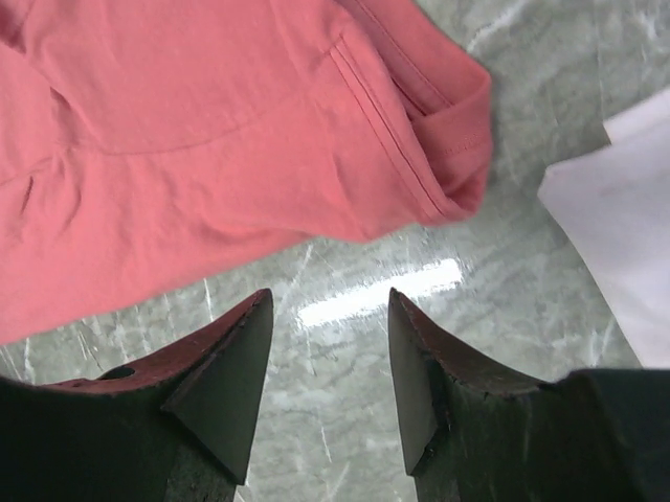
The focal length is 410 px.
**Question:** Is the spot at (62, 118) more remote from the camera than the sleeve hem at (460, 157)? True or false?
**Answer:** true

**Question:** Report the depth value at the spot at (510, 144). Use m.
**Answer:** 0.180 meters

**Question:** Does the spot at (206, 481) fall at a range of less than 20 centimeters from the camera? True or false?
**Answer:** true

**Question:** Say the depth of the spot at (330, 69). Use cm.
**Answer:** 18.1 centimeters

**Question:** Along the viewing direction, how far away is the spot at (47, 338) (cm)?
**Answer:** 38.0 centimeters

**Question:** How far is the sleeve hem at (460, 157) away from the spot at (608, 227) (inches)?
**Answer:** 2.4 inches

